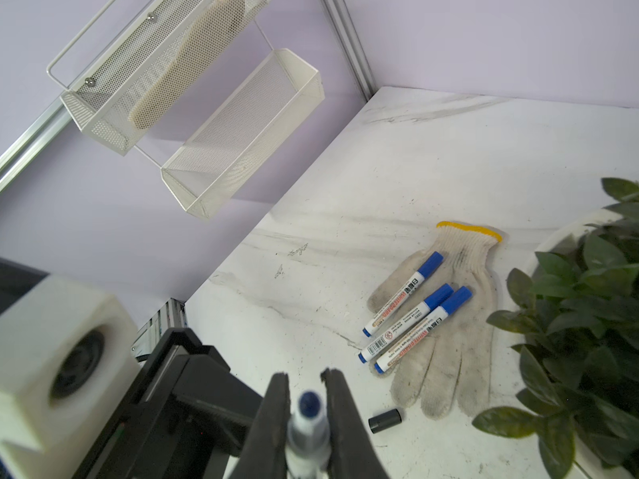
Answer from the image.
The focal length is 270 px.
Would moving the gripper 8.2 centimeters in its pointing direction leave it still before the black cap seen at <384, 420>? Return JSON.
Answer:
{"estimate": true}
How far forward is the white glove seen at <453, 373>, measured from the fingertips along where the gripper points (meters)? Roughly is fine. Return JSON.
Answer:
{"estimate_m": 0.13}
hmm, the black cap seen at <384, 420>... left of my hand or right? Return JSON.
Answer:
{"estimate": "right"}
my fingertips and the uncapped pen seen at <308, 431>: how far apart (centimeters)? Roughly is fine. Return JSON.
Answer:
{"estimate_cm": 3}
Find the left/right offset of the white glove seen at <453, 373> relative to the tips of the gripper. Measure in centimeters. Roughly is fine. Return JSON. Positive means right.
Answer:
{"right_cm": 16}
